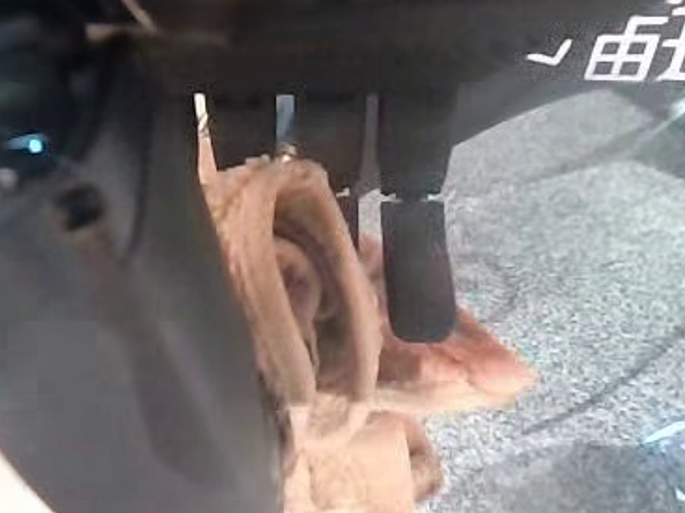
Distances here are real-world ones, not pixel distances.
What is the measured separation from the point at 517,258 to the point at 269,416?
1.541 ft

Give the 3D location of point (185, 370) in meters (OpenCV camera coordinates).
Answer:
(-0.018, 0.013, 0.063)

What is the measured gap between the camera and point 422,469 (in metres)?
0.148

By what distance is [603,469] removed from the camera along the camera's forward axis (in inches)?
17.40

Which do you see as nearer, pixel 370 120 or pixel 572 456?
pixel 370 120

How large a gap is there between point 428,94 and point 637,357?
0.429 meters

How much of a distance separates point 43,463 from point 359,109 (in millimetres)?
72

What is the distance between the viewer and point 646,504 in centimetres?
42.4

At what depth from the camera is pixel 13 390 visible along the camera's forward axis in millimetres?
57

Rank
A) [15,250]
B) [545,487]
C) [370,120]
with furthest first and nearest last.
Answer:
[545,487] → [370,120] → [15,250]

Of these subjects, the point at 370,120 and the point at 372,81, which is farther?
the point at 370,120

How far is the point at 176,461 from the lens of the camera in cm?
6.9

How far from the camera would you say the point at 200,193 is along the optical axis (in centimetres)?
6.4

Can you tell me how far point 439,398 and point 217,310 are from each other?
3.30 inches

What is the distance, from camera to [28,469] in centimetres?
6.4

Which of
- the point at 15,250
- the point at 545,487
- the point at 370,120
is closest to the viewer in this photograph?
the point at 15,250

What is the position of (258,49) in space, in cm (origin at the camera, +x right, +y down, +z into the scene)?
(-0.9, -2.2, 5.9)

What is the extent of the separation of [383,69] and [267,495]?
6.0 cm

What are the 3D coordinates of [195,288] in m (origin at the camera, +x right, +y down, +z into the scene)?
(-0.017, 0.004, 0.063)

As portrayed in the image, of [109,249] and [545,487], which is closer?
[109,249]

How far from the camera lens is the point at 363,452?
5.11 inches

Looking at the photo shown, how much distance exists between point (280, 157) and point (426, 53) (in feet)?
0.114

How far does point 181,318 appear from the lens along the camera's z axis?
0.061m
